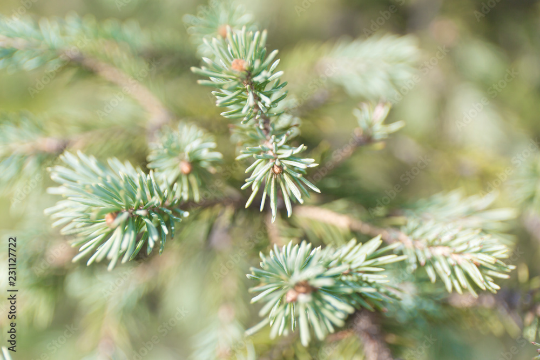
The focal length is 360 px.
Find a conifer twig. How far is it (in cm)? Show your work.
Position in the image: (135, 90)
Opposite edges: (66, 53), (168, 122)
Apparent span = sqrt((168 - 66)^2 + (122 - 53)^2) = 123 px
True span ≈ 6.8 cm
Depth = focal length * true span / apparent span = 360 * 6.8 / 123 = 19.9 cm
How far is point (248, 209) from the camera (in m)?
0.175
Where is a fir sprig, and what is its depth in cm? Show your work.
Position in the image: (255, 109)
Opposite edges: (227, 28), (290, 213)
Apparent span = sqrt((290 - 227)^2 + (213 - 28)^2) = 195 px
True span ≈ 6.8 cm
Depth = focal length * true span / apparent span = 360 * 6.8 / 195 = 12.6 cm
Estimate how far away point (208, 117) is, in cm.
20.3
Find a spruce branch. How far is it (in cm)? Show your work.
Position in the image: (444, 239)
Opposite edges: (296, 208), (508, 253)
Apparent span = sqrt((508 - 296)^2 + (253 - 208)^2) = 217 px
True span ≈ 9.1 cm
Depth = focal length * true span / apparent span = 360 * 9.1 / 217 = 15.1 cm
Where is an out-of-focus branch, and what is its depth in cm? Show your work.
Position in the image: (348, 223)
Opposite edges: (295, 208), (407, 238)
Apparent span = sqrt((407 - 295)^2 + (238 - 208)^2) = 116 px
True span ≈ 5.4 cm
Depth = focal length * true span / apparent span = 360 * 5.4 / 116 = 16.8 cm
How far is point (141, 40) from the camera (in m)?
0.210
